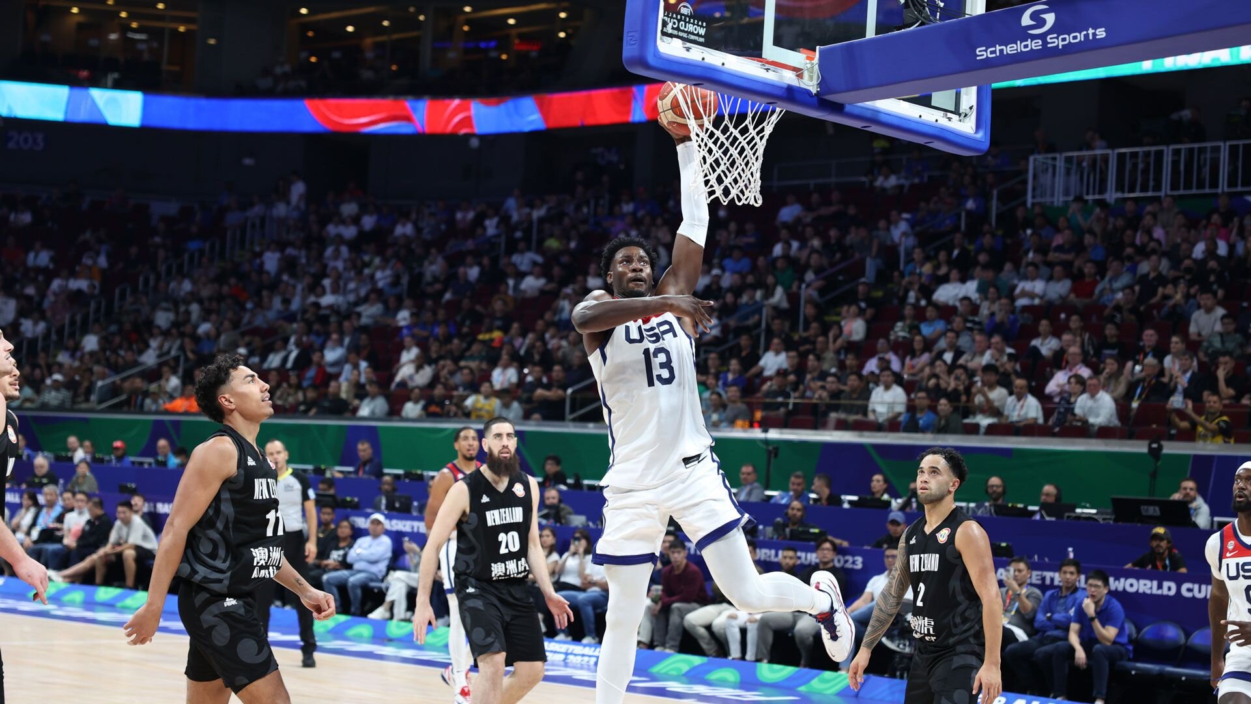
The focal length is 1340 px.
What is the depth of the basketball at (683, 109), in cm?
602.0
